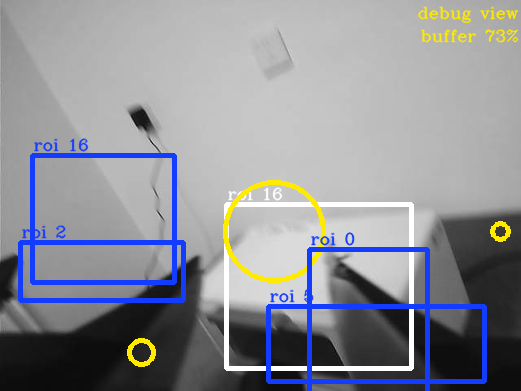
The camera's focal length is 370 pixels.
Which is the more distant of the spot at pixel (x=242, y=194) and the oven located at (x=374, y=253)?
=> the spot at pixel (x=242, y=194)
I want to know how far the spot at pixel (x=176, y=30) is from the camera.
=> 36.0 in
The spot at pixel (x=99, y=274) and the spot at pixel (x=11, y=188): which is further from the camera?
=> the spot at pixel (x=99, y=274)
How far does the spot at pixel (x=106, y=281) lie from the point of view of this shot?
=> 56.4 in
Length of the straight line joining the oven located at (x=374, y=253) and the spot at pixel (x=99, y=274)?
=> 48.9 in
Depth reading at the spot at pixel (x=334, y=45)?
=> 29.5 in
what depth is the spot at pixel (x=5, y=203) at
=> 46.5 in
